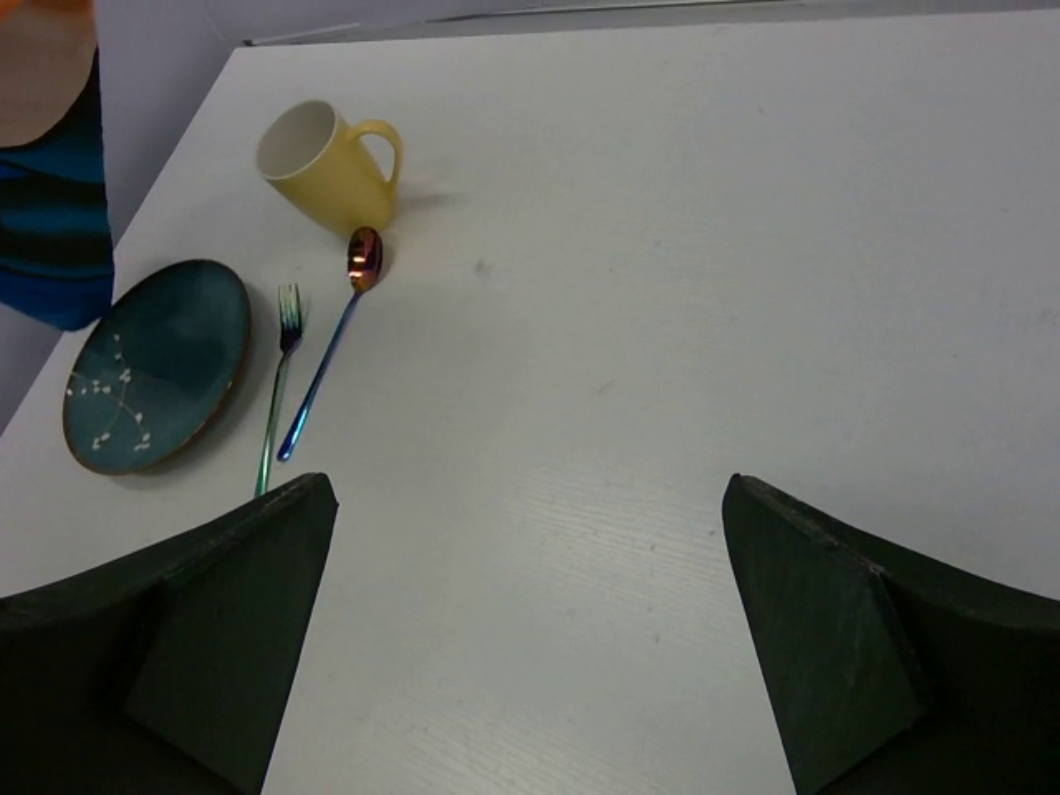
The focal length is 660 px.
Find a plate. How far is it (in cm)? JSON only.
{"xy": [159, 363], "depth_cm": 60.6}
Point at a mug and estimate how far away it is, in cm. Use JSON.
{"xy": [325, 178], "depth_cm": 50.4}
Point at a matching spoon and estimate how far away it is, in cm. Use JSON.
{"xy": [366, 244], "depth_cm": 54.6}
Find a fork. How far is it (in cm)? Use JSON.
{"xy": [292, 318], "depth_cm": 57.2}
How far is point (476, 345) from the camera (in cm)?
49.1
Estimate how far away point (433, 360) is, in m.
0.501
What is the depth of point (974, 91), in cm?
42.7
